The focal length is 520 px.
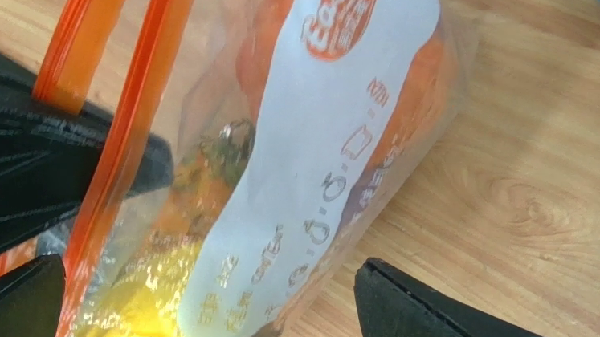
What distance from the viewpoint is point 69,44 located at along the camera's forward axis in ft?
0.40

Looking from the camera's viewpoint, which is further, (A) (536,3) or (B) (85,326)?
(A) (536,3)

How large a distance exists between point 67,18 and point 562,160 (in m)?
0.29

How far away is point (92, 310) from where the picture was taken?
15.3cm

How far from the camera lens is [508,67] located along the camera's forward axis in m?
0.34

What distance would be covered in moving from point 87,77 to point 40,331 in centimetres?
6.6

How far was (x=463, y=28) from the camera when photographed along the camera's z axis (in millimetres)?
346

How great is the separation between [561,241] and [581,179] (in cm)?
3.7

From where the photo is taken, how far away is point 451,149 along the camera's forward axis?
1.127 ft

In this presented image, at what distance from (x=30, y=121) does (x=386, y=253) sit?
27.0cm

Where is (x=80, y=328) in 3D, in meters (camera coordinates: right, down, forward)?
(-0.071, 0.052, 0.155)

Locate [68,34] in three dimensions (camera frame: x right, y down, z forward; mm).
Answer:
(-56, -33, 120)

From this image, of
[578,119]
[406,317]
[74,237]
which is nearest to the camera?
[406,317]

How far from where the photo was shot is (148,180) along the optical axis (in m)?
0.14

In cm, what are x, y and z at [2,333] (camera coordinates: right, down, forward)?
(-6.2, 3.4, 9.6)

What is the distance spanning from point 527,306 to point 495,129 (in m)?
0.11

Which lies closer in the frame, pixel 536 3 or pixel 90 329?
pixel 90 329

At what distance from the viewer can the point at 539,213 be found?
32.8 centimetres

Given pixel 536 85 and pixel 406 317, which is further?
pixel 536 85

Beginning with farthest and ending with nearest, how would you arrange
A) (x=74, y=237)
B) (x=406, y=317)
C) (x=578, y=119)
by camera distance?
(x=578, y=119), (x=74, y=237), (x=406, y=317)

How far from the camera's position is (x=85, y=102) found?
5.35 inches

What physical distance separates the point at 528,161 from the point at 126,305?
26.0 cm

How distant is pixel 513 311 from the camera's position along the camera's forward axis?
328 mm
